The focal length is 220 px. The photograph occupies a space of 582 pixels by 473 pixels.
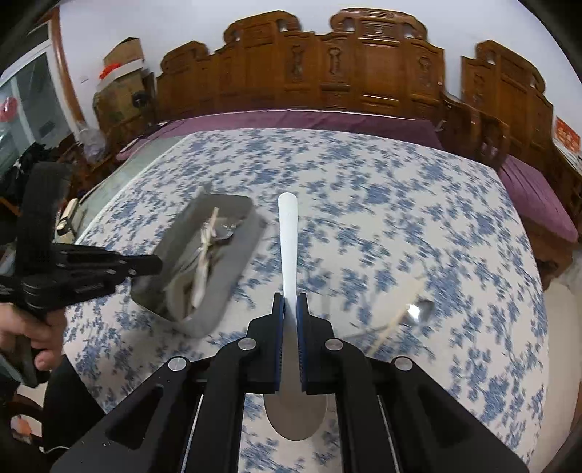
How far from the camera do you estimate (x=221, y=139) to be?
2.103ft

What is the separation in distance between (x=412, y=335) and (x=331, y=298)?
0.367ft

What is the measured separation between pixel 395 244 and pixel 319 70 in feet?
3.79

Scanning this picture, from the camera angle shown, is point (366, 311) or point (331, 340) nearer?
point (331, 340)

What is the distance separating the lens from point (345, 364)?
0.07 metres

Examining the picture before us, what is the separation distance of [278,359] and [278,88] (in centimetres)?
140.6

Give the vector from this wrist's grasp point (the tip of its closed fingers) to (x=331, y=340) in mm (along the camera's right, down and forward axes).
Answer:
(15, 0, -48)

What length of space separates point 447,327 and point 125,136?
6.902ft

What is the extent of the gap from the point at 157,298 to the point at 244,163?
36.7 cm

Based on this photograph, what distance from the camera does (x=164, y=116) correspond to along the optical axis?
148.7 cm

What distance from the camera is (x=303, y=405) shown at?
0.10m

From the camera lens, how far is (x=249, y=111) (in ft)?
3.92

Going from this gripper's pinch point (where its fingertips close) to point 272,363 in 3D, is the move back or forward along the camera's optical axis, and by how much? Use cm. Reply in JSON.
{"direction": "back", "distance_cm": 5.8}

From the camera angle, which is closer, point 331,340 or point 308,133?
point 331,340

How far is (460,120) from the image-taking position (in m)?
0.53

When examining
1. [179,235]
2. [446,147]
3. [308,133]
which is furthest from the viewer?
[446,147]

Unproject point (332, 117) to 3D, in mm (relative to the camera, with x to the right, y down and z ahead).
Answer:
(208, -621, 950)

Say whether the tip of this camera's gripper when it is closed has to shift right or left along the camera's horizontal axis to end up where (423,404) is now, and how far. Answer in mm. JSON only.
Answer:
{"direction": "right", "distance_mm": 42}

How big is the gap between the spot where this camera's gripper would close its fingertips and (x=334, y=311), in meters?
0.14

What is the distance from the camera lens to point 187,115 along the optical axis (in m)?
1.41

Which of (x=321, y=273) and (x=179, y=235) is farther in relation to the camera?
(x=179, y=235)

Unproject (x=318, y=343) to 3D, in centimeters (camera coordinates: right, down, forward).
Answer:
(1.1, 3.9, 8.2)

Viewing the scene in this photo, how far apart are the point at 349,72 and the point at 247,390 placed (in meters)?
1.32

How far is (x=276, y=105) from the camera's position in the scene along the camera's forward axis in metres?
1.16

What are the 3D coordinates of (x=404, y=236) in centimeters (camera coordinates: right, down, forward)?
(17.7, -1.4, 31.3)

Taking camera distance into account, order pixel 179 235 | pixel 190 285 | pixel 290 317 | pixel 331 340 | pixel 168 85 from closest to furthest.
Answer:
pixel 331 340 < pixel 290 317 < pixel 190 285 < pixel 179 235 < pixel 168 85

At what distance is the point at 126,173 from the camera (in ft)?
2.14
